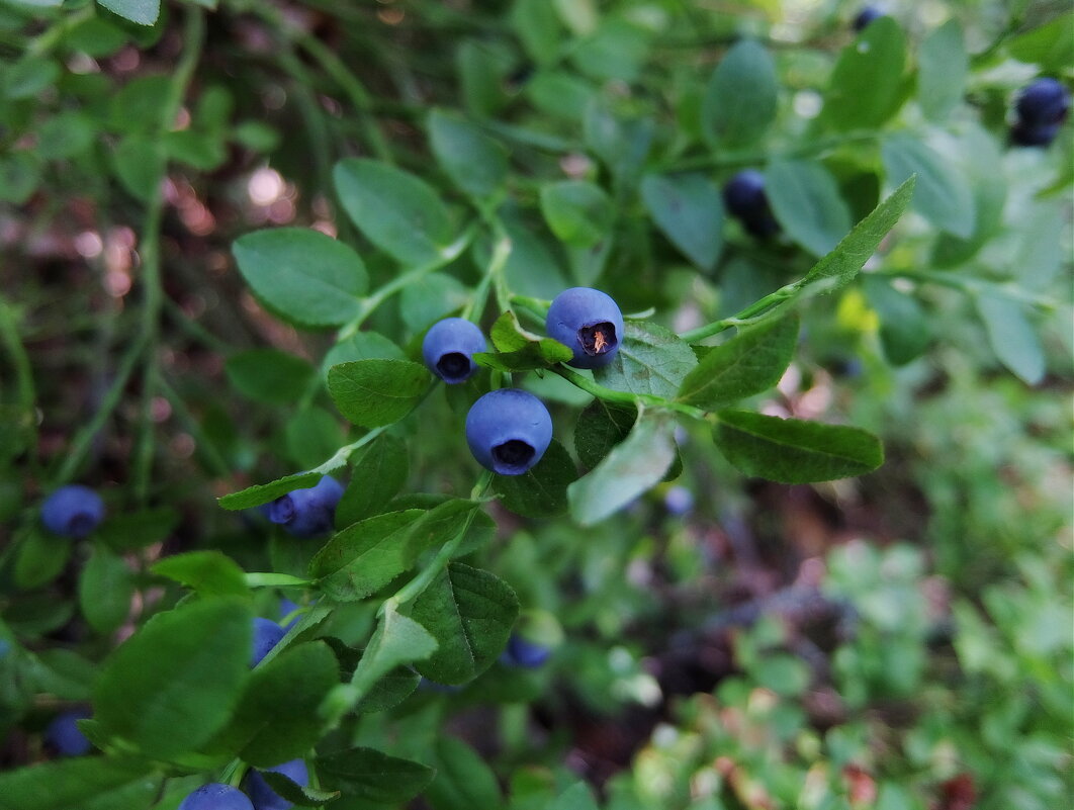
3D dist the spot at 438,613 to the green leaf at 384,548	0.9 cm.
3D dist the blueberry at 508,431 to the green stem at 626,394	1.1 cm.
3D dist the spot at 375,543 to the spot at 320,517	2.1 cm.
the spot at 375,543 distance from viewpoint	8.6 cm.
